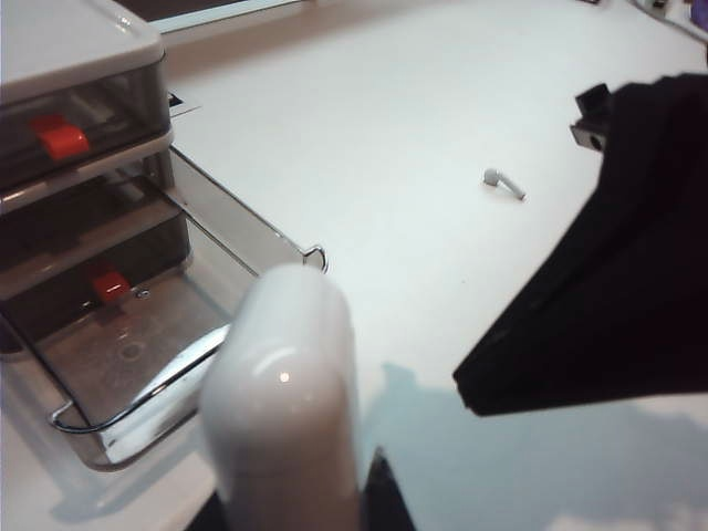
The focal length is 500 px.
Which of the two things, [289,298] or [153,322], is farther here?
[153,322]

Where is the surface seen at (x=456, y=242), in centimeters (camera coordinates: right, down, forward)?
(7.6, -2.0, 41.0)

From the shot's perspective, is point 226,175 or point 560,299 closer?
point 560,299

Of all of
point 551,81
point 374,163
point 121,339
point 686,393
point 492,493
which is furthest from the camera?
point 551,81

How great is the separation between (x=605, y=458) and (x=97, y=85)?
0.334 metres

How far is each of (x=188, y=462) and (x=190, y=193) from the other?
0.150 m

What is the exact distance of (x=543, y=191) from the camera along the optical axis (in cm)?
47.8

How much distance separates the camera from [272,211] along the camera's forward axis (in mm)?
406

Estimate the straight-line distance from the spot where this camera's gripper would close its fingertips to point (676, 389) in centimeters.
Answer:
7.6

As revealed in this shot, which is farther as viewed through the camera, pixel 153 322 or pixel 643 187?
pixel 153 322

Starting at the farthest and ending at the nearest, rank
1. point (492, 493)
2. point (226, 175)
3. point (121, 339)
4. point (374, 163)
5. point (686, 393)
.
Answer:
point (374, 163), point (226, 175), point (121, 339), point (492, 493), point (686, 393)

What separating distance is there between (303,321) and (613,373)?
71 mm

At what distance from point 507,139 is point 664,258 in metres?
0.466

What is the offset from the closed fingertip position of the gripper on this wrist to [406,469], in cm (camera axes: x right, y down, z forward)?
(3.3, 7.3, 18.0)

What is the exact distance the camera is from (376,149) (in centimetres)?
48.8

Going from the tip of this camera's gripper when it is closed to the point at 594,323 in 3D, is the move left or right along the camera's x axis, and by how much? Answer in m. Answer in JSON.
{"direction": "right", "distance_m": 0.056}

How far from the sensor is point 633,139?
0.392ft

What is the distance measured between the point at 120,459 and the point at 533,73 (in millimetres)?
652

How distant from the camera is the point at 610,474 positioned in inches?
11.33

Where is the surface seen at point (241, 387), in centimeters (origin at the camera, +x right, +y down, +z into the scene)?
(-1.6, 1.6, 6.6)

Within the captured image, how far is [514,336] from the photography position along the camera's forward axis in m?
0.112

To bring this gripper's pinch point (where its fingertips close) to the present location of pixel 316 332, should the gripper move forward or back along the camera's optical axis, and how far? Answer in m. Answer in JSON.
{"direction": "back", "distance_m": 0.020}

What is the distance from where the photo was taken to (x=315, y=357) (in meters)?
0.070

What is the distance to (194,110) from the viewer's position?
0.490m

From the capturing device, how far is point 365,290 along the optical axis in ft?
1.184

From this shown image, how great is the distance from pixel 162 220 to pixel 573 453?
281 mm

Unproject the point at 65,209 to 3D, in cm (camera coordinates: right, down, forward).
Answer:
(-17.0, -3.3, 28.9)
